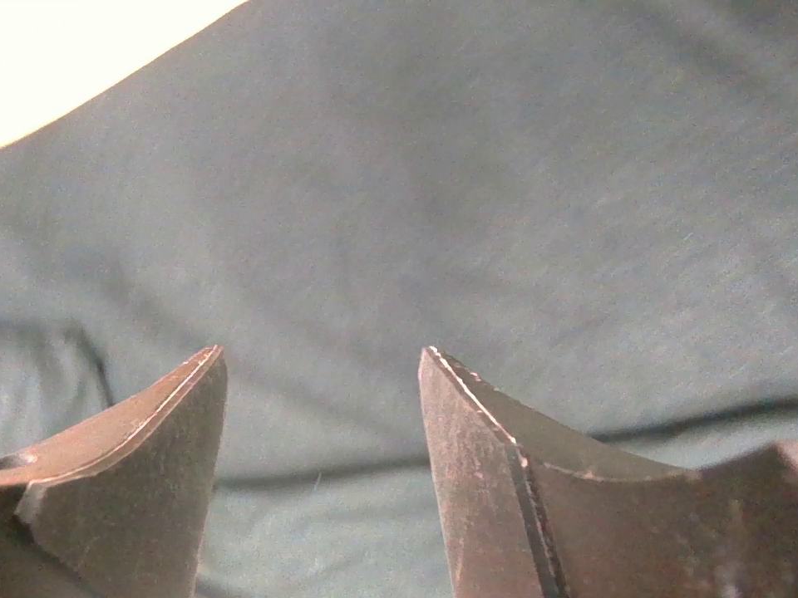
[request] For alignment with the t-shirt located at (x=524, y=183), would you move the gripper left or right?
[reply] Right for the t-shirt located at (x=524, y=183).
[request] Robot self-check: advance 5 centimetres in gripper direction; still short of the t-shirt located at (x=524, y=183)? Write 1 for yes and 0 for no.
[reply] 1
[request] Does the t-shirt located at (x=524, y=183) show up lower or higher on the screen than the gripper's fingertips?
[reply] In the photo, the t-shirt located at (x=524, y=183) appears higher than the gripper's fingertips.
